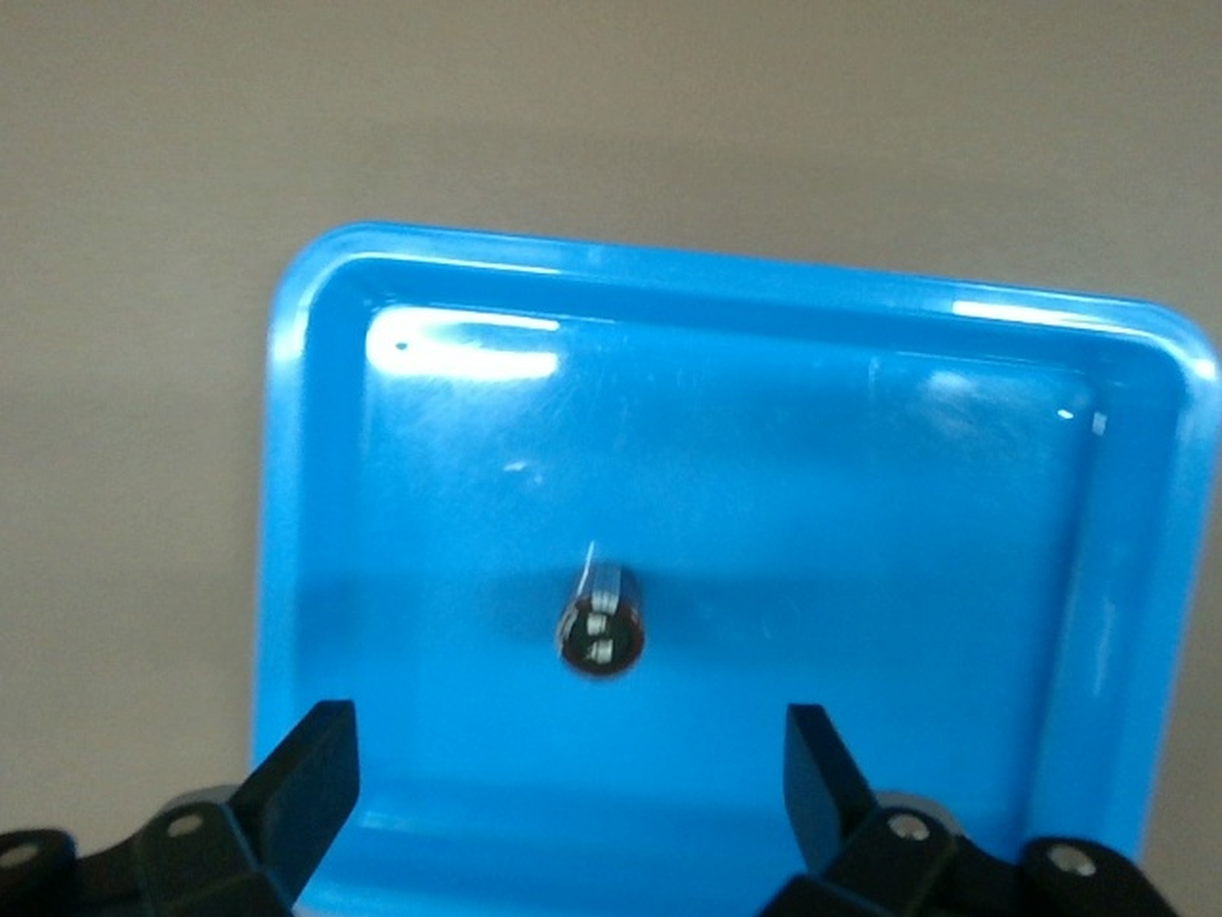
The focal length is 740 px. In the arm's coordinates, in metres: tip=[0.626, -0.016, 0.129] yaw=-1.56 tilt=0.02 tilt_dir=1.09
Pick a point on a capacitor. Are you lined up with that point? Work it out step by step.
Capacitor: at (602, 627)
Spot straight below the gripper: (590, 631)
Gap right in the picture: about 0.004 m
Gap up in the picture: about 0.001 m
Picture right, in the arm's axes = (cos(yaw), sin(yaw)) = (cos(-1.56), sin(-1.56)) = (0.011, -1.000)
Picture up, in the arm's axes = (-sin(yaw), cos(yaw)) = (1.000, 0.011)
Move = gap right * picture right + gap up * picture up = 0.004 * (0.011, -1.000) + 0.001 * (1.000, 0.011) = (0.001, -0.004) m
Goal = tip + move = (0.626, -0.016) + (0.001, -0.004) = (0.627, -0.020) m
Distance to move = sqrt(0.001^2 + (-0.004)^2) = 0.004 m
Lined up (within 0.02 m)? 0.004 < 0.02, so yes
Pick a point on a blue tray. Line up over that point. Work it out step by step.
Blue tray: at (1070, 631)
Spot straight below the gripper: (590, 631)
Gap right in the picture: about 0.188 m
Gap up in the picture: about -0.017 m
Picture right, in the arm's axes = (cos(yaw), sin(yaw)) = (cos(-1.56), sin(-1.56)) = (0.011, -1.000)
Picture up, in the arm's axes = (-sin(yaw), cos(yaw)) = (1.000, 0.011)
Move = gap right * picture right + gap up * picture up = 0.188 * (0.011, -1.000) + (-0.017) * (1.000, 0.011) = (-0.015, -0.188) m
Goal = tip + move = (0.626, -0.016) + (-0.015, -0.188) = (0.611, -0.204) m
Distance to move = sqrt((-0.015)^2 + (-0.188)^2) = 0.189 m
Lined up to begin with (within 0.02 m)? 0.189 >= 0.02, so no
